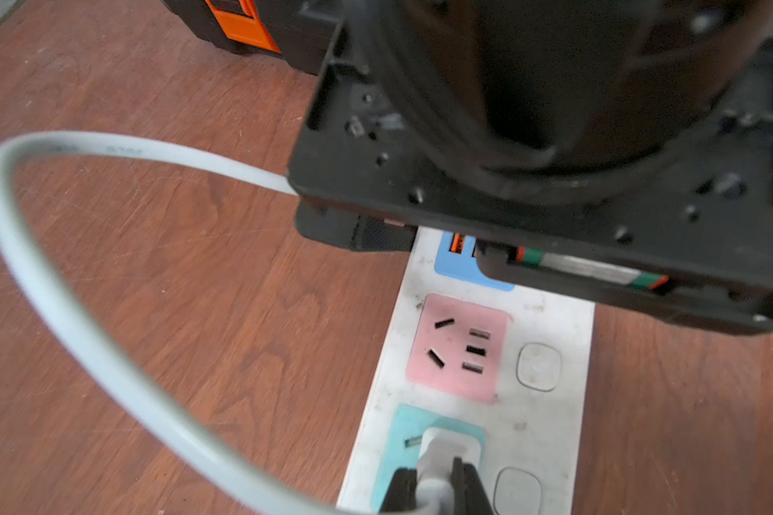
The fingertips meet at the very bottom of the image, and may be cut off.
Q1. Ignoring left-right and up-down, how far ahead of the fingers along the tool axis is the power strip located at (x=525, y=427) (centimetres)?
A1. 3.2

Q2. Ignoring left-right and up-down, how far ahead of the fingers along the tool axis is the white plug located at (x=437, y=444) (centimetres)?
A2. 1.3

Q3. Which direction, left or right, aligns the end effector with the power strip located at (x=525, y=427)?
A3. right

